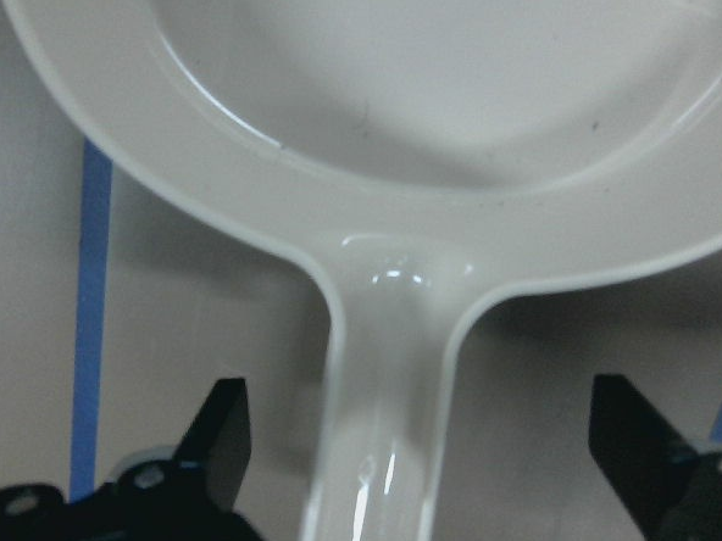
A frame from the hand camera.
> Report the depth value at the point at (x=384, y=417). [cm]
Approx. 14.8 cm
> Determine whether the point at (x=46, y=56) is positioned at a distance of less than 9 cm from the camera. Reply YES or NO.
NO
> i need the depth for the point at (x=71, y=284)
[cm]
Approx. 20.8 cm
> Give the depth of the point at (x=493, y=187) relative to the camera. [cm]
Approx. 17.4 cm
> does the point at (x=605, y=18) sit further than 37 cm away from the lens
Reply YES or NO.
NO
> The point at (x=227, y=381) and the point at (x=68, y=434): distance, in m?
Approx. 0.114 m
